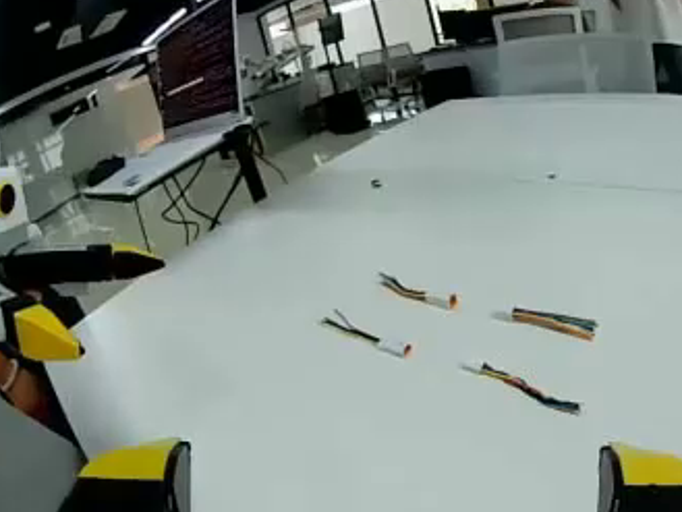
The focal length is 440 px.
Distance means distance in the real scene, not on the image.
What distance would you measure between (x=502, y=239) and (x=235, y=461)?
12.81 inches

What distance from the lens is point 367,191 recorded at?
675 mm

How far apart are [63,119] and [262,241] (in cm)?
605.0

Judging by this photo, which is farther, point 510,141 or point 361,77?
point 361,77

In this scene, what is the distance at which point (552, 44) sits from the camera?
96.8 centimetres

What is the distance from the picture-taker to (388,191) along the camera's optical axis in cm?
64.9

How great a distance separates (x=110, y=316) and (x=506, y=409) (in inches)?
20.73

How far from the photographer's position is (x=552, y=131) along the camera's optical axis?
0.708 meters

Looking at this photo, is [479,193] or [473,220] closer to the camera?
[473,220]

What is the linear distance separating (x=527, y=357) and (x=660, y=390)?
9.7cm

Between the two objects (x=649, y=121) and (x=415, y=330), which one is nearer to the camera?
(x=415, y=330)

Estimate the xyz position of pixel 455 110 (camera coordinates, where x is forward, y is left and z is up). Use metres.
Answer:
(1.067, -0.291, 0.379)

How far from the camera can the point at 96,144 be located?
17.055ft

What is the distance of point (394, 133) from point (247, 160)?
13.72 inches

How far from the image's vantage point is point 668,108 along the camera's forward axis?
2.212 ft

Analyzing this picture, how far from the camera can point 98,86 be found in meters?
5.097

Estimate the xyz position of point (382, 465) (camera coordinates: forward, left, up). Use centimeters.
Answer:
(23.9, -2.3, -12.5)

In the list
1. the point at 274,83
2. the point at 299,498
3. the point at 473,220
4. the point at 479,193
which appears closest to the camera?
the point at 299,498

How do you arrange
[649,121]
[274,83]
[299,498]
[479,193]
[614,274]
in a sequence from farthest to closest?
[274,83], [649,121], [479,193], [614,274], [299,498]

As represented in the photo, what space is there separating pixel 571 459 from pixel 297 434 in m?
0.177

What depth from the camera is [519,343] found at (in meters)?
0.292

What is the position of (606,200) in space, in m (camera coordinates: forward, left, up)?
(0.430, -0.300, 0.065)

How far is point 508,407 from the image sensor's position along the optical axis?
0.246m
